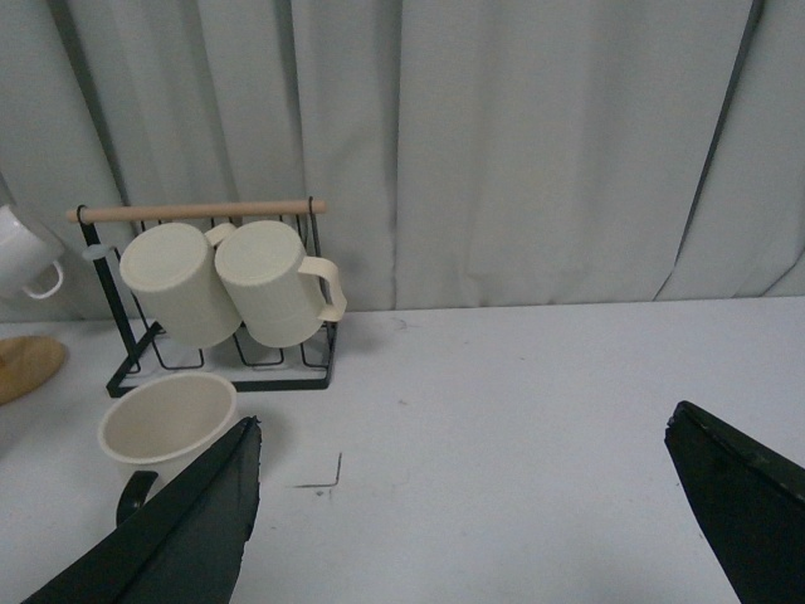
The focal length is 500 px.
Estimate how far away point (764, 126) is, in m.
0.497
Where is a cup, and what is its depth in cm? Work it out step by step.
Location: (32, 248)
Edge pixels: (32, 217), (32, 297)
Apparent size = 297 − 217 = 80 px
Real size ≈ 8.3 cm
Distance = focal length × real size ÷ apparent size = 500 × 8.3 ÷ 80 = 51.9 cm
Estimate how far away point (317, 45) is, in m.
0.450
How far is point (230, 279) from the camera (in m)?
0.410
